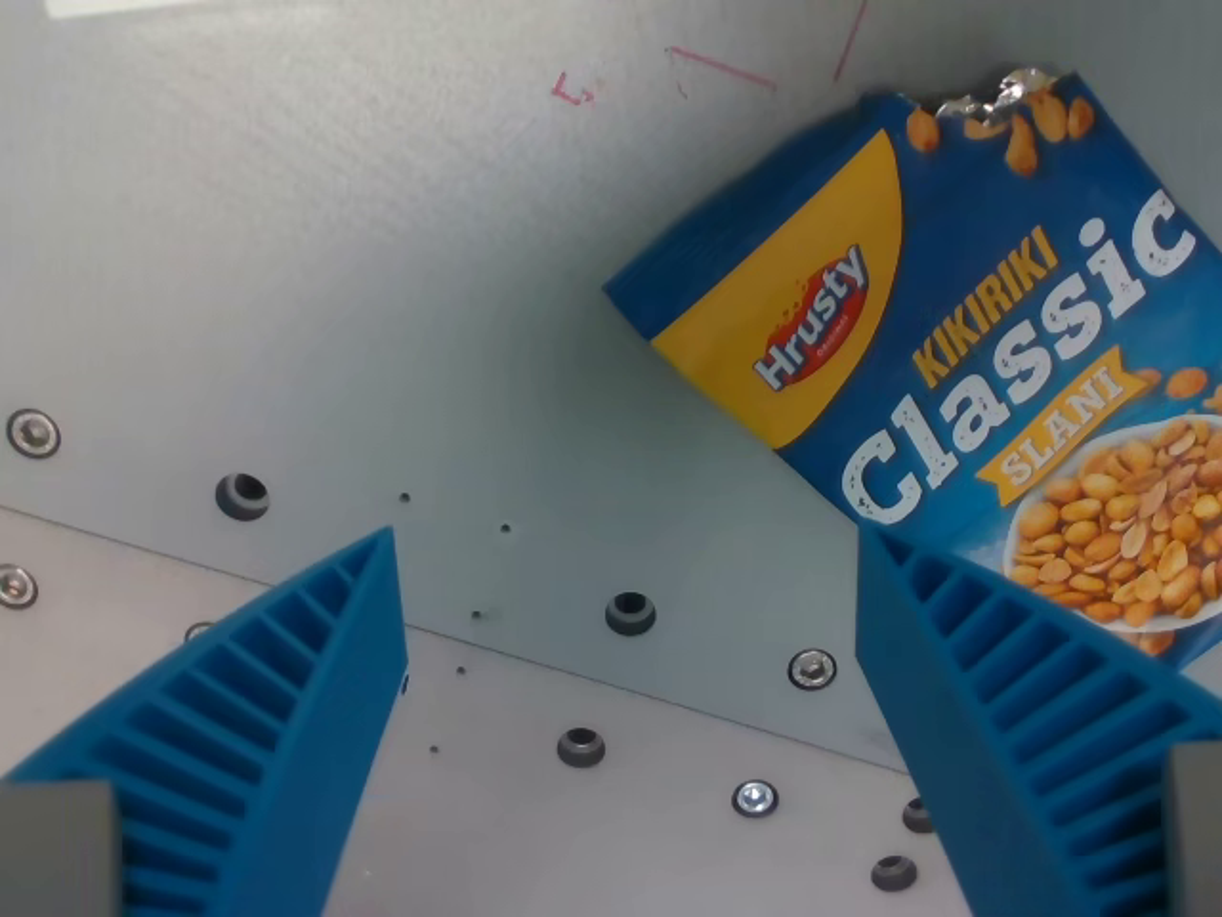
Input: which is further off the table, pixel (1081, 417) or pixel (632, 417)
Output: pixel (1081, 417)
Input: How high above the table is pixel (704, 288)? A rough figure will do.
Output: about 34 millimeters
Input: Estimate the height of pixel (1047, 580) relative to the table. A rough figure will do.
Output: about 25 millimeters
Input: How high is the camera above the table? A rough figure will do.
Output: about 354 millimeters
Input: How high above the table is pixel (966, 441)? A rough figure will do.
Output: about 32 millimeters
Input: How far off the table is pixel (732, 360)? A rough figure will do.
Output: about 33 millimeters
